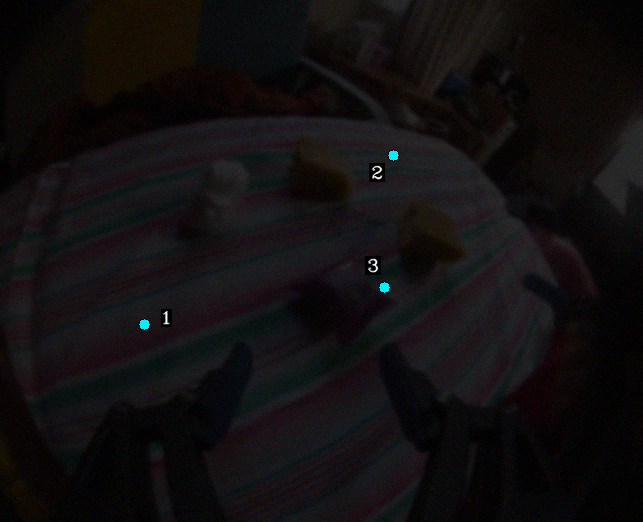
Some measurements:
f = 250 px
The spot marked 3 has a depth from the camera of 0.217 meters.
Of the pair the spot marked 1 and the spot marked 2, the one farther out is the spot marked 2.
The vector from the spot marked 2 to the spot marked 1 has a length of 0.405 meters.
